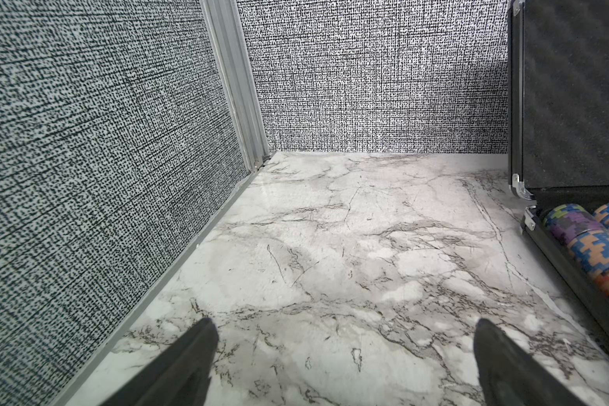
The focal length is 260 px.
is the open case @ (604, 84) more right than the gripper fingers yes
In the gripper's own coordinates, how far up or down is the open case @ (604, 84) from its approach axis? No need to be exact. up by 5 centimeters
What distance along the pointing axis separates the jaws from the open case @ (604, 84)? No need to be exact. 21 centimeters
